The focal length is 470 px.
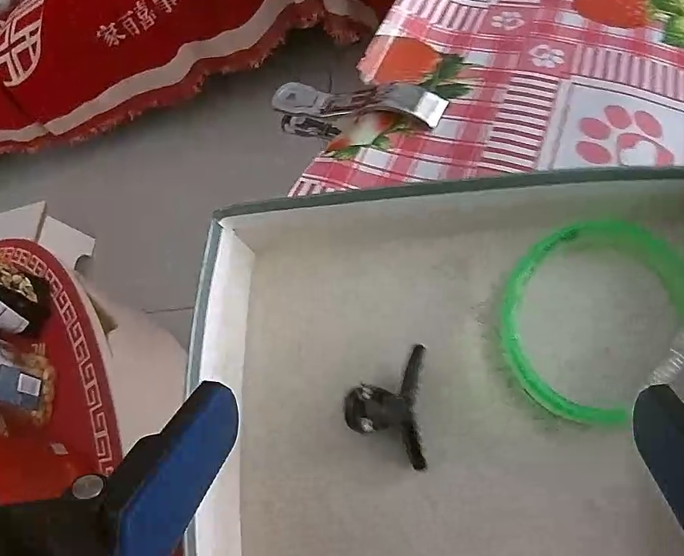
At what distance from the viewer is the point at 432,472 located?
15.6cm

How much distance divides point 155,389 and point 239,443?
0.40m

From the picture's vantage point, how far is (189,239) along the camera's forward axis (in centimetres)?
94.5

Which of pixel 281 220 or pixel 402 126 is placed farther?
pixel 402 126

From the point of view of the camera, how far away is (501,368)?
0.16 metres

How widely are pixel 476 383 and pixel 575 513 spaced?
0.06 m

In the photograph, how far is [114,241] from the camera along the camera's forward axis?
3.354 ft

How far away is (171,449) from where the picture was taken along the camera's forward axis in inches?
3.35

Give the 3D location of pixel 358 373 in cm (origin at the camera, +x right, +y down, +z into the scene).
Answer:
(0.6, 3.6, 17.8)

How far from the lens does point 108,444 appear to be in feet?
1.47

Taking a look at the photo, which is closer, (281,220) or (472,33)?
(281,220)

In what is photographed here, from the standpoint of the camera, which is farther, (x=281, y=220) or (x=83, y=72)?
(x=83, y=72)

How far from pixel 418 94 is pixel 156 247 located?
0.87 m

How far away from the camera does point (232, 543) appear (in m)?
0.16

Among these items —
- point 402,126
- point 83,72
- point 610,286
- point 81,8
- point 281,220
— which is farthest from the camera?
point 83,72

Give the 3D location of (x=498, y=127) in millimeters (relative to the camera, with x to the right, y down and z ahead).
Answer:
(72, -71, 206)

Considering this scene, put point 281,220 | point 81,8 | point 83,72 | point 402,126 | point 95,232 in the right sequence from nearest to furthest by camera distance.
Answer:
1. point 281,220
2. point 402,126
3. point 81,8
4. point 83,72
5. point 95,232

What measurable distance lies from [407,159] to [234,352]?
0.12 m

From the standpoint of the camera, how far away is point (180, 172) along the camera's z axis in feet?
3.34

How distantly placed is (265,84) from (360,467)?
101.5 cm

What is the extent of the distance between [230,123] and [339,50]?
0.29 metres

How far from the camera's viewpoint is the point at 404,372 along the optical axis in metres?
0.17

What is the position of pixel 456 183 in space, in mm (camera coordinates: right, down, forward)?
(40, -33, 161)
